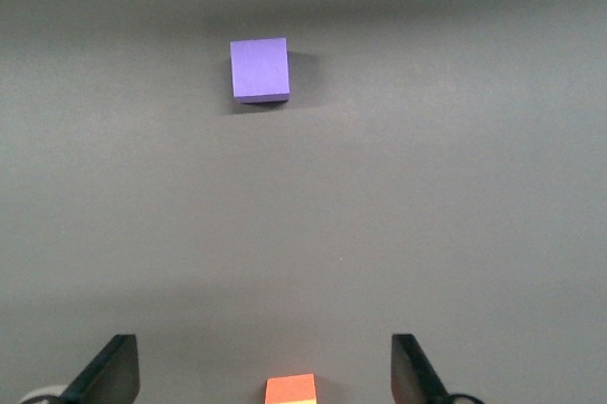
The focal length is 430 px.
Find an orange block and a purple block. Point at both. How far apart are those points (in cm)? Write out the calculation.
Orange block: pixel (290, 401), depth ≈ 51.0 cm
Purple block: pixel (261, 66), depth ≈ 46.9 cm
Difference across the image ≈ 38.6 cm
Depth difference = 51.0 − 46.9 = 4.1 cm
Total distance = √(difference across the image² + depth difference²) = √(38.6² + 4.1²) = 38.8 cm
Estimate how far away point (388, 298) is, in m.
0.55
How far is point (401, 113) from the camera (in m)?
0.53
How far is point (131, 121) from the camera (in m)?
0.54
